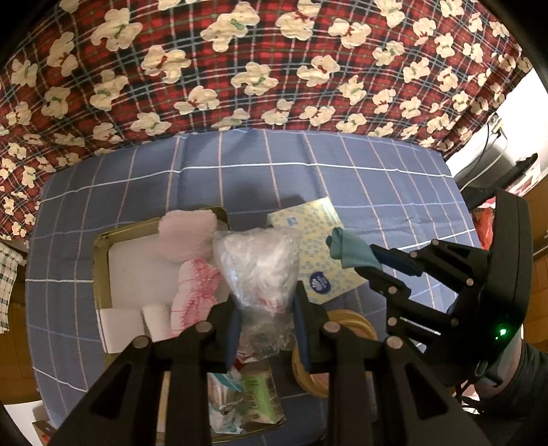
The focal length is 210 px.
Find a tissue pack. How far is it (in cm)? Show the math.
Location: (319, 250)
Opposite edges: (296, 205), (339, 295)
Span in the image = sqrt((339 - 296)^2 + (295 - 205)^2) = 100 px
Real span ≈ 12.7 cm
Depth = focal length * real span / span in the image = 210 * 12.7 / 100 = 26.7 cm
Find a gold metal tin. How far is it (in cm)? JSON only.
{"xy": [99, 274], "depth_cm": 21.2}
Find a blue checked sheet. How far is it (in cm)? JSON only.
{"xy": [343, 182], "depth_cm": 37.4}
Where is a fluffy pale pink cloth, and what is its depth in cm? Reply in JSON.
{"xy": [188, 233], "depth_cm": 23.3}
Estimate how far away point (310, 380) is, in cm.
19.4
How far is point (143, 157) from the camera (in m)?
0.33
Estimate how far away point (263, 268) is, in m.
0.10
